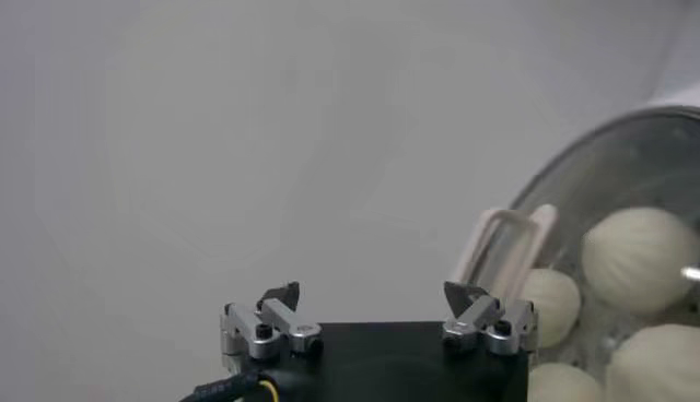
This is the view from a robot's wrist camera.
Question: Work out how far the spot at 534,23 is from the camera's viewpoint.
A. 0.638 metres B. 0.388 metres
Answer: A

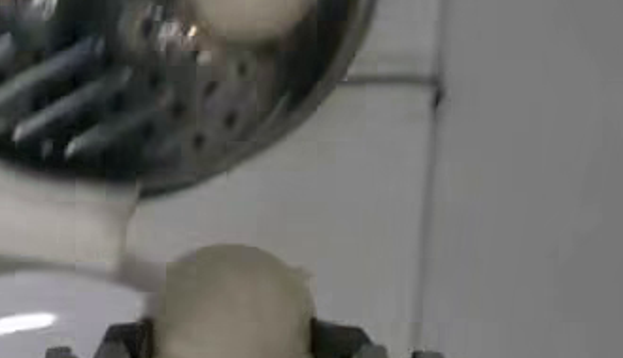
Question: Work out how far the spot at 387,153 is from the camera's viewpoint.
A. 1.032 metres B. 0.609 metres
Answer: B

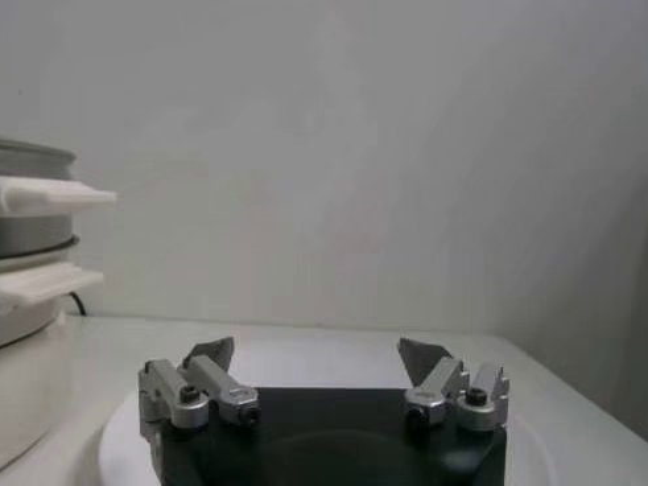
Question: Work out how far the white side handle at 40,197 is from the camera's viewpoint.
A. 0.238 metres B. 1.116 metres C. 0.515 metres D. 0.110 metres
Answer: A

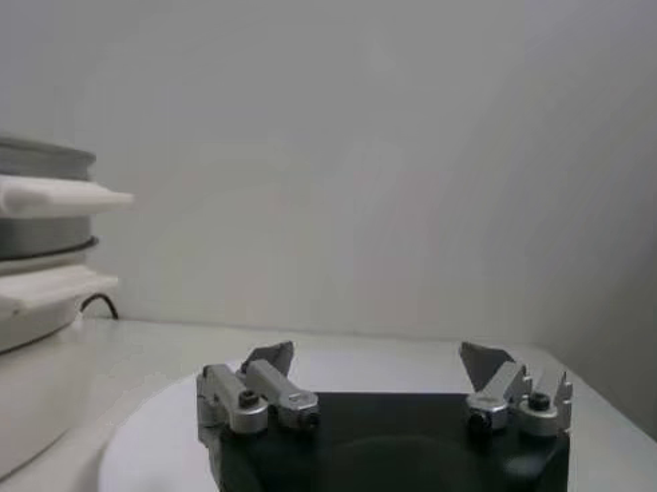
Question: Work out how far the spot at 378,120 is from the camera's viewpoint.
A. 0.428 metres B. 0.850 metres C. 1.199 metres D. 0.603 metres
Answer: D

